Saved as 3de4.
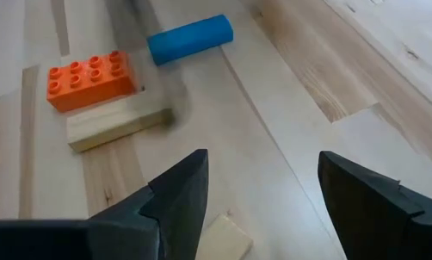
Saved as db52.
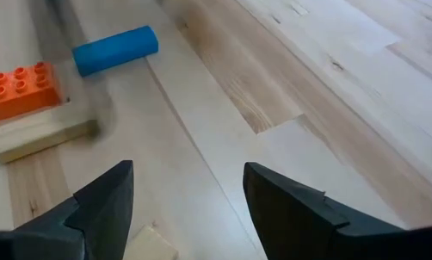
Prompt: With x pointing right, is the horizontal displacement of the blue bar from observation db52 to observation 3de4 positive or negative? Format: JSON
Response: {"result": "positive"}

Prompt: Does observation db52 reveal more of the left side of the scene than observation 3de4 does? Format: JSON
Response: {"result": "no"}

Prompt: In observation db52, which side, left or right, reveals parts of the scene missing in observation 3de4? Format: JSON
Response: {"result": "right"}

